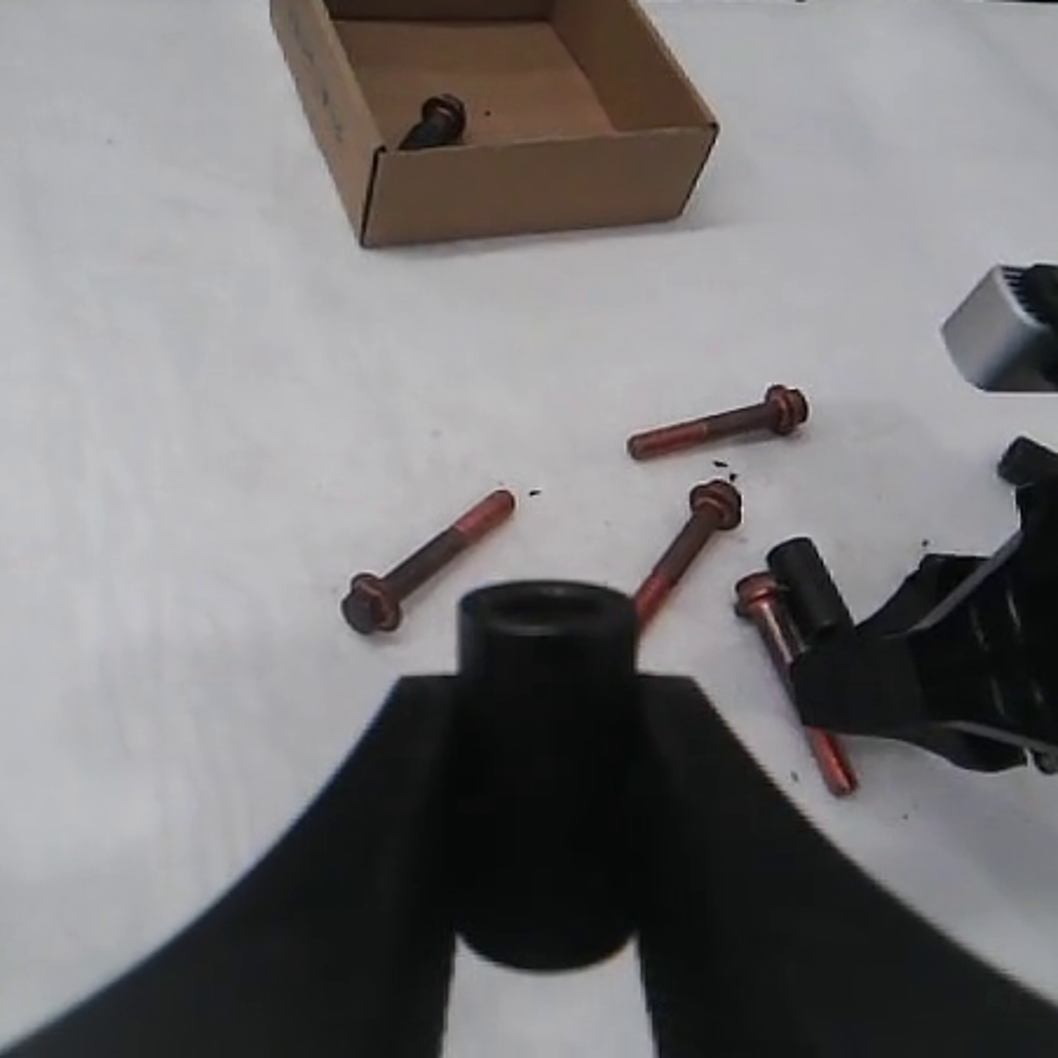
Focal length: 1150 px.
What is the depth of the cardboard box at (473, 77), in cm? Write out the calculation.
Actual size ~ 16.0 cm
Endpoints: (299, 91), (674, 62)
Size in pixels = sqrt((674 - 299)**2 + (91 - 62)**2) = 376 px
Distance from the camera = focal length * actual size / size in pixels = 1150 * 16.0 / 376 = 48.9 cm
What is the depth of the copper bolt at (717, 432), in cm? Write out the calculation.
Actual size ~ 6.9 cm
Endpoints: (639, 460), (805, 401)
Size in pixels = sqrt((805 - 639)**2 + (460 - 401)**2) = 176 px
Distance from the camera = focal length * actual size / size in pixels = 1150 * 6.9 / 176 = 45.1 cm
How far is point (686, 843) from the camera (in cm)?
8.7
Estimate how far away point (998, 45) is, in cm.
68.0
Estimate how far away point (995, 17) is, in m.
0.70
